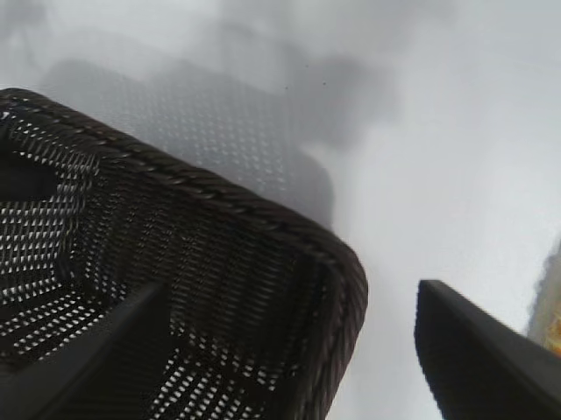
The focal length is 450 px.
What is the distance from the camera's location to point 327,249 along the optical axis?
0.683 ft

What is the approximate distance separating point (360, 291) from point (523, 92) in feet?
0.568

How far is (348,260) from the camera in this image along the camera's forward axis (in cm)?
20.7

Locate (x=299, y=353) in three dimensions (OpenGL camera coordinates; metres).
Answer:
(0.011, -0.108, -0.315)

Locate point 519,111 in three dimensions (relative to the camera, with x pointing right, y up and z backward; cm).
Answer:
(14.6, 5.5, -28.2)

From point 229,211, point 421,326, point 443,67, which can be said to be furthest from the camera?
point 443,67

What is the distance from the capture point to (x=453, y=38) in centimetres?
29.4

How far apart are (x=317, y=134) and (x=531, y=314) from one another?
0.583 ft

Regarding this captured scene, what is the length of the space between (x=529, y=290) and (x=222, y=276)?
204 mm

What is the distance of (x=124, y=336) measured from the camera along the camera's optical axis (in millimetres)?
91

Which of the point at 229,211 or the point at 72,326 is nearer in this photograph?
the point at 229,211

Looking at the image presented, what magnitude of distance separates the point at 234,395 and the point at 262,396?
0.020 metres

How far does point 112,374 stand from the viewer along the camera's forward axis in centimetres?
8.6

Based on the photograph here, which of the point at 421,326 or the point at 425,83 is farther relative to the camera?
the point at 425,83

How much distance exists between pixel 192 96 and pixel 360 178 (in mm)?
144

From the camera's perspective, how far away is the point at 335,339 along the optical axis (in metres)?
0.212

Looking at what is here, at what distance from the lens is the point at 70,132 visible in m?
0.265

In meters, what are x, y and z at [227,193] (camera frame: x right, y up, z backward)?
(-0.028, 0.003, -0.228)

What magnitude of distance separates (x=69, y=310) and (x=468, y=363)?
13.03 inches

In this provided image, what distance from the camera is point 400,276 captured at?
30.0cm

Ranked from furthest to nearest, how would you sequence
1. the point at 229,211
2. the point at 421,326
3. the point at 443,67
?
the point at 443,67 → the point at 229,211 → the point at 421,326

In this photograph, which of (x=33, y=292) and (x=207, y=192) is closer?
(x=207, y=192)

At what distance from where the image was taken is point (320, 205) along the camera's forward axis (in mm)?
316
